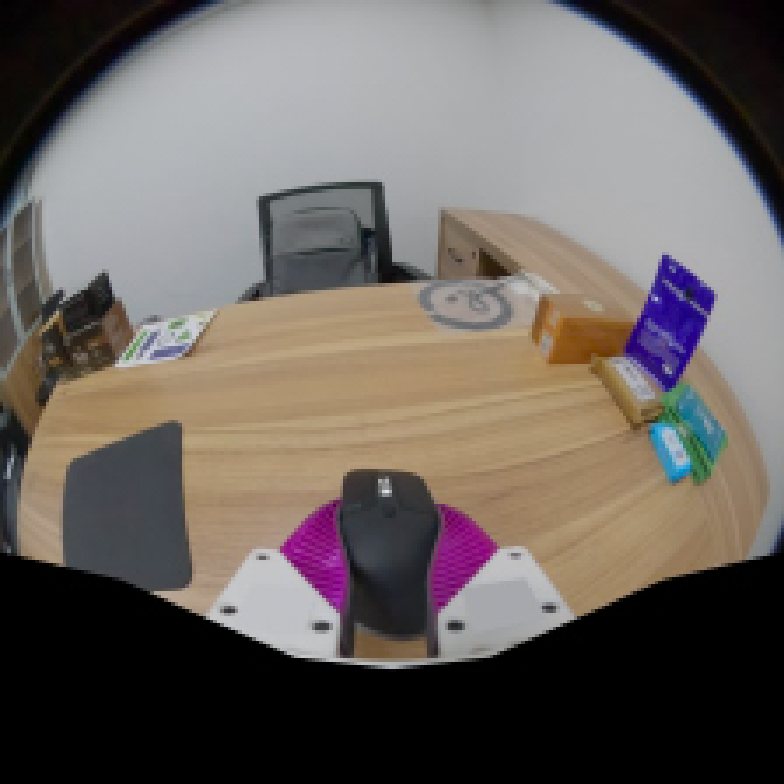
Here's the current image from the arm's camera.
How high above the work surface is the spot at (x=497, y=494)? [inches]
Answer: approx. 0.0 inches
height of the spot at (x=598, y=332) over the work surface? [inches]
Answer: approx. 2.2 inches
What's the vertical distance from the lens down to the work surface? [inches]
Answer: approx. 9.6 inches
